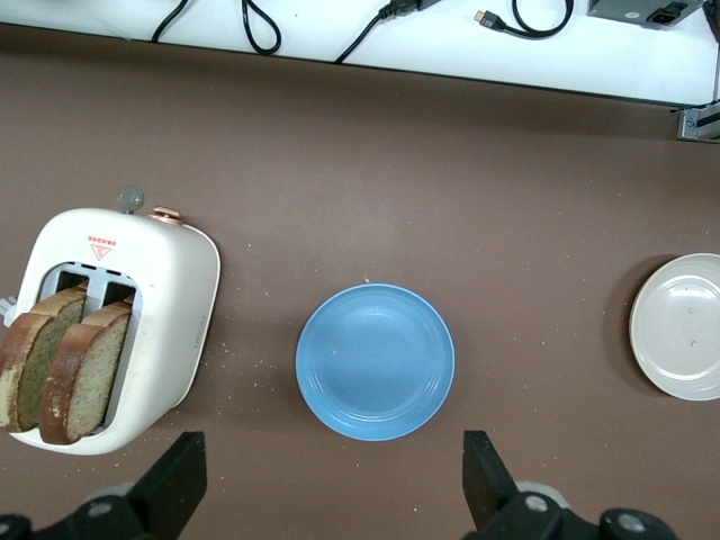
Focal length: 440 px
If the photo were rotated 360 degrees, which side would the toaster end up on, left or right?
left
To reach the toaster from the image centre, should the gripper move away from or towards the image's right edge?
away from
